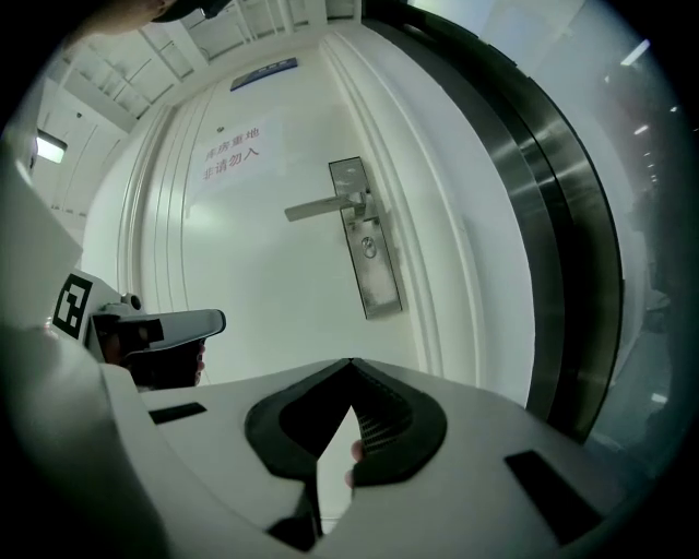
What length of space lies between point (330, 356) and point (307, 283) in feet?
0.499

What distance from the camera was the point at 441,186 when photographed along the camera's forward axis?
249mm

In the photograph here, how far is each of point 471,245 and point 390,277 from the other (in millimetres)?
159

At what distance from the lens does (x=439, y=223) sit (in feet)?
0.831

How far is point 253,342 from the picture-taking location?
31.7 cm

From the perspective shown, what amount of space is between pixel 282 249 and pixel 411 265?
0.813ft

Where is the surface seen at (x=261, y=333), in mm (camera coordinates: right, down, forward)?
(-191, 118, 316)

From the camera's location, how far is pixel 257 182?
0.319 meters

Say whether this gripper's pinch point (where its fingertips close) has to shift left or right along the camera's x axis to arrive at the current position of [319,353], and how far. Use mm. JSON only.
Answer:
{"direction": "left", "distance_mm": 58}

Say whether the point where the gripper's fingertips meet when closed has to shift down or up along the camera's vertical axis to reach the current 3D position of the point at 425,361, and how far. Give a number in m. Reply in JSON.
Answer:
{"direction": "down", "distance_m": 0.104}

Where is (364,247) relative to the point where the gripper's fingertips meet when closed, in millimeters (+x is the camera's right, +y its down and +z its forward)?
(30, -110, 195)

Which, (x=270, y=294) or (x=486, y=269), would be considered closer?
(x=486, y=269)

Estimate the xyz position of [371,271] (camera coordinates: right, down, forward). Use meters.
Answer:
(0.037, -0.012, 0.302)

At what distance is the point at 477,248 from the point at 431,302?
132mm

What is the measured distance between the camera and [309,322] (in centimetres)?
31.2

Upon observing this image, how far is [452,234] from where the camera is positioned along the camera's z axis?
24.6 centimetres

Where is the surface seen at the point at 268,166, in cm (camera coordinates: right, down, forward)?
(-19.5, -26.0, 31.9)

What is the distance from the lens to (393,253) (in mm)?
304

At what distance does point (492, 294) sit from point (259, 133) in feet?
2.145

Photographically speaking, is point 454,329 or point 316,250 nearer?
point 454,329

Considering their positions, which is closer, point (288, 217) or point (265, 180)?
point (288, 217)

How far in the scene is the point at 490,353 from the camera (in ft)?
0.793

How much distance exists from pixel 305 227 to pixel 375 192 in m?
0.156

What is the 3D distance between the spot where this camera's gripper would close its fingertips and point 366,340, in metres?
0.214

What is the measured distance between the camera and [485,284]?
0.825 ft
